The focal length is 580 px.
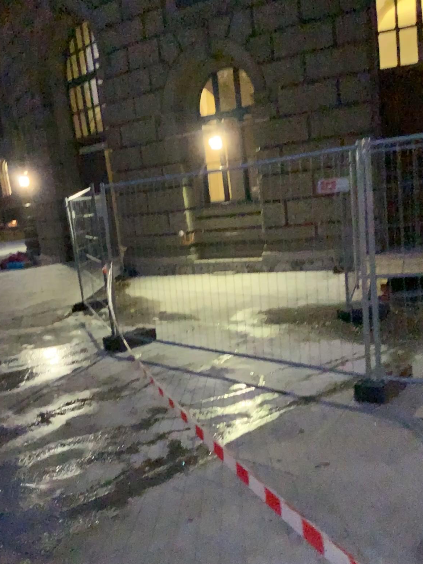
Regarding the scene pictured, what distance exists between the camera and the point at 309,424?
403 cm

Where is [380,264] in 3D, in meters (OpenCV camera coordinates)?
(1.27, -0.13, 4.38)

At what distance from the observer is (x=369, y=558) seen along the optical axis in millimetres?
2536

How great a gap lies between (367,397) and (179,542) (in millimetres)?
2101

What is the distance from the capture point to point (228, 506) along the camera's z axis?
3.07m

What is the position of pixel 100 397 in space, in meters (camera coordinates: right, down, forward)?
(-0.96, 1.00, 4.93)

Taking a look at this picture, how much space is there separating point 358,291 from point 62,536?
111 inches

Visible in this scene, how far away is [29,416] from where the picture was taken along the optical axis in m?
4.65

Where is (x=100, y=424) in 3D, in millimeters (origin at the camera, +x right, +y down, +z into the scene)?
(-849, 1094, 4373)

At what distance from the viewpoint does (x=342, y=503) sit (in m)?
2.98

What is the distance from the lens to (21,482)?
3.56 m

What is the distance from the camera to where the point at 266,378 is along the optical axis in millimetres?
4978

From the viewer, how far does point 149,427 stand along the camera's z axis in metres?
4.25

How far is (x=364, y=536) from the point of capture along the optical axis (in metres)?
2.70

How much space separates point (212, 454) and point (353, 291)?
5.94ft

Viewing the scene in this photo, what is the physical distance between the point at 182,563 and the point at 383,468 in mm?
1341
